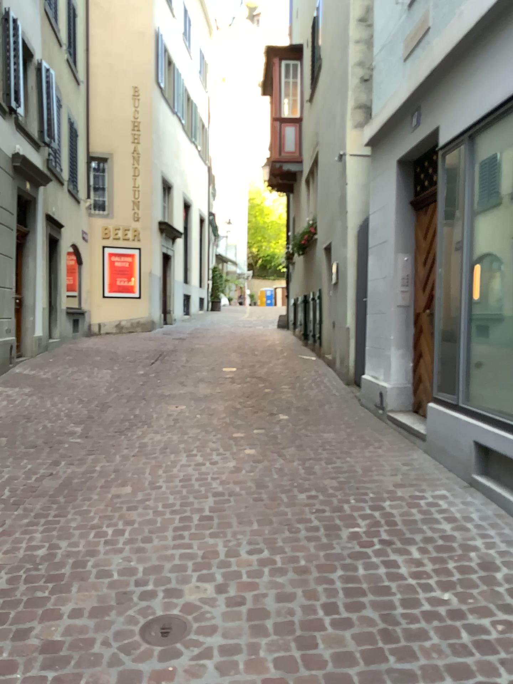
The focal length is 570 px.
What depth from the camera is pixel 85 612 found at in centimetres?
229

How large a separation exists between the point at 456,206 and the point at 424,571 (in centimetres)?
246

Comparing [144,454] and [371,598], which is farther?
[144,454]

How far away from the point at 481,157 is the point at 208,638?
3.14 m

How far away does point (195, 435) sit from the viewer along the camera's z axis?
4.88 m

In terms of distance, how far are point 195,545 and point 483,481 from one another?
183cm

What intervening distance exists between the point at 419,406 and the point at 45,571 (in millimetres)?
3283

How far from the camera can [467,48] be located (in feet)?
12.3

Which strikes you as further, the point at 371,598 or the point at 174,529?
the point at 174,529

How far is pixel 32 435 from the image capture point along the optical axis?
4.80 meters

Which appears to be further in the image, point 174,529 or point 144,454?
point 144,454

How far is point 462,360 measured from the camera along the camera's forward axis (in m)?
3.85

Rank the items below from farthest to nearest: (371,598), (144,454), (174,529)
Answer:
(144,454)
(174,529)
(371,598)

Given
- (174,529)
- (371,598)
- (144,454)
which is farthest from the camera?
(144,454)

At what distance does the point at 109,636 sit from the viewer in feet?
7.02

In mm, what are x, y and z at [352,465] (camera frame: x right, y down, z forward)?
(691, 926, 4016)

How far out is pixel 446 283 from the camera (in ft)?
13.3

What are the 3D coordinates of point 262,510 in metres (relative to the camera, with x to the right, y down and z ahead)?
(0.04, 1.01, 3.26)

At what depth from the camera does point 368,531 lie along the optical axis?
294cm

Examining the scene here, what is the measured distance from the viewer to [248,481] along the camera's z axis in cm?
375

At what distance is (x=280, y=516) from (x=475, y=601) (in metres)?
1.16

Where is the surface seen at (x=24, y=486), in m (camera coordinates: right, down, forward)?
(-1.51, 0.99, 3.70)

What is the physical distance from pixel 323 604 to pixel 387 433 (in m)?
2.74
